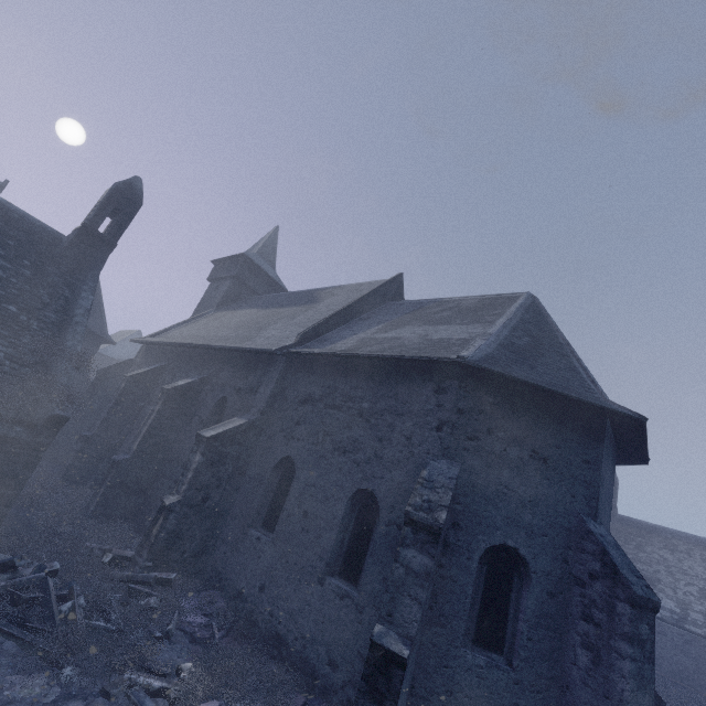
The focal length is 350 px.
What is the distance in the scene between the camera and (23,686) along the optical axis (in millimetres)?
4984

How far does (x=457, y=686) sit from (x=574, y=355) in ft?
25.0

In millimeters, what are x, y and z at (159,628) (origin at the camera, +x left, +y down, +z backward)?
(4004, 5692, -7301)

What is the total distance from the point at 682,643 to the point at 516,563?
25.8m

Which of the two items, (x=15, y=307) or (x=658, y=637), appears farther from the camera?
(x=658, y=637)

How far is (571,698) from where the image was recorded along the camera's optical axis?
19.6 feet

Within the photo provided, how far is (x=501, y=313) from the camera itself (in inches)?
415

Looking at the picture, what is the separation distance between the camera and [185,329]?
66.0ft

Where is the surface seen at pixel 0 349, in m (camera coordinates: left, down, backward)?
(9.30, -0.10, -9.31)

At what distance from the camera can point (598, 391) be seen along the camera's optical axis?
321 inches

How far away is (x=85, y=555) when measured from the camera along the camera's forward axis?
8555 millimetres

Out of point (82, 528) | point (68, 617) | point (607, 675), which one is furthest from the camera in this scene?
point (82, 528)

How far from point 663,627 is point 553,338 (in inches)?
1006

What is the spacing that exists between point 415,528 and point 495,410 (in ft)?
10.5

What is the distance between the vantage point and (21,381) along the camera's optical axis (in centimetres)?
921

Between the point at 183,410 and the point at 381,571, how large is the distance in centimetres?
986

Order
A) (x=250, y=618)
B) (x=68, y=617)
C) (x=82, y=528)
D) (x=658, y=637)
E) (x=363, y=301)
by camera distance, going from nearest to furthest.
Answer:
1. (x=68, y=617)
2. (x=250, y=618)
3. (x=82, y=528)
4. (x=363, y=301)
5. (x=658, y=637)

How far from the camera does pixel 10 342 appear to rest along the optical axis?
9.63 m

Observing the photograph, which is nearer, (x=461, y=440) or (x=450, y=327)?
(x=461, y=440)

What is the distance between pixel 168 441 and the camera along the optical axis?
13164 mm

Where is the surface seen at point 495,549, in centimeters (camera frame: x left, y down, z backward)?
(-283, 390, -700)

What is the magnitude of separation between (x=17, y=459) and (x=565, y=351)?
13.9 meters

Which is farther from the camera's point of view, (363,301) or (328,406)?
(363,301)
